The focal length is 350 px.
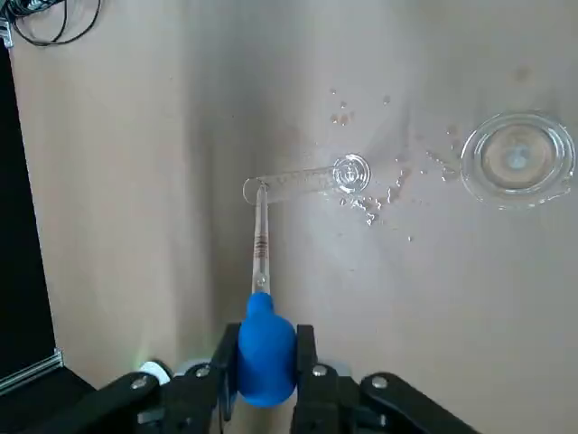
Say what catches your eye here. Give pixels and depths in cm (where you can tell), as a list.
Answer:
- blue bulb (265,349): 12.9 cm
- graduated cylinder (302,179)
- pipette (263,297): 16.2 cm

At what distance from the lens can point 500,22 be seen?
1.331 ft

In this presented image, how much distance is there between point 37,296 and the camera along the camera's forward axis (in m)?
1.313

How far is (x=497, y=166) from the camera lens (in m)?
0.434

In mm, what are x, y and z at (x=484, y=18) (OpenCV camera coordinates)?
(232, -239, 414)

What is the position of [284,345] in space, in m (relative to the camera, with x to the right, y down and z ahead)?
(-0.002, 0.048, 0.132)

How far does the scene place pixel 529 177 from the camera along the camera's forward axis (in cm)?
41.7

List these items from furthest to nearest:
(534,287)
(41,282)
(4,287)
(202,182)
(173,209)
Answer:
(41,282)
(4,287)
(173,209)
(202,182)
(534,287)

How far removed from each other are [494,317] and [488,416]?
5.97 inches

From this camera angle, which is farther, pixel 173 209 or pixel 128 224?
pixel 128 224

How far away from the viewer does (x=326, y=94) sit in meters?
0.543

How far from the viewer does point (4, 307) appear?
123.5cm

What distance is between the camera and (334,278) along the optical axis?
1.954ft

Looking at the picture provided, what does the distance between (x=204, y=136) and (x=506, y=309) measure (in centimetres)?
59.4

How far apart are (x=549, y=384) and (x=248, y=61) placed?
657 millimetres

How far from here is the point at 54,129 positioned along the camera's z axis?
1050mm

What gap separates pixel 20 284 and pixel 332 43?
1.380 metres

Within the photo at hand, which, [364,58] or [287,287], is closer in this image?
[364,58]
